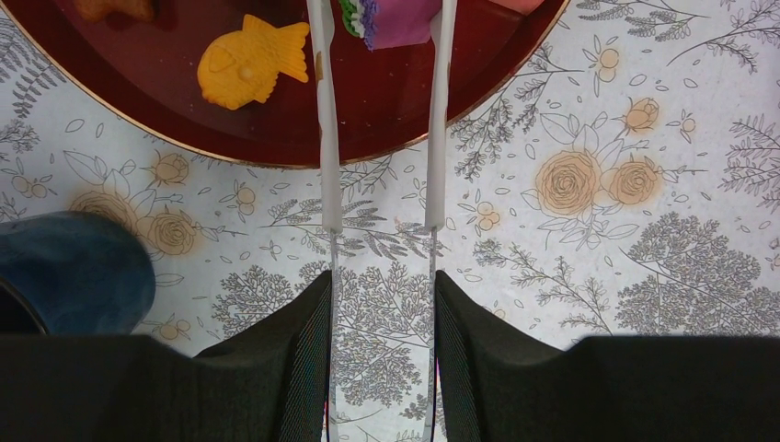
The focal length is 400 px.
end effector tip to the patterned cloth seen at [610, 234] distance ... 17 centimeters.
